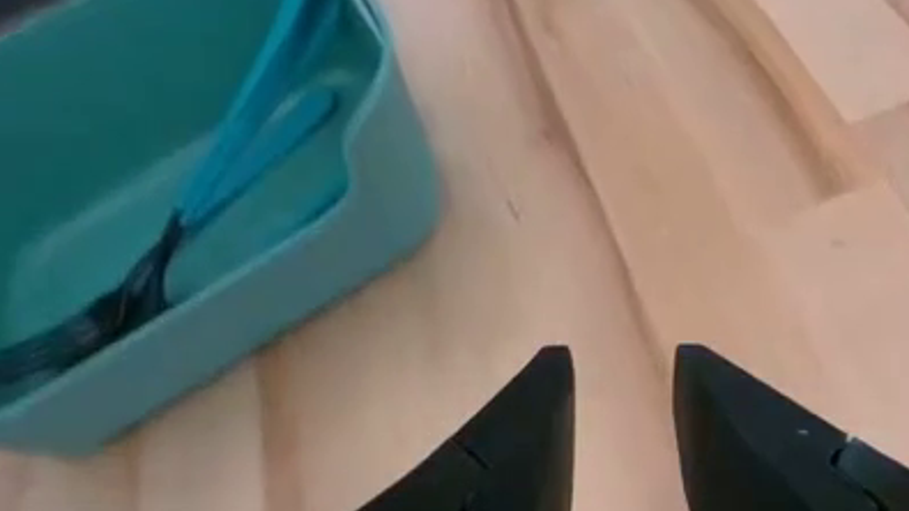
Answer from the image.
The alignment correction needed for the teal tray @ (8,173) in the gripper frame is 9.4 in to the left and 0.9 in down.
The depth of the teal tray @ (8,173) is 11.9 in.
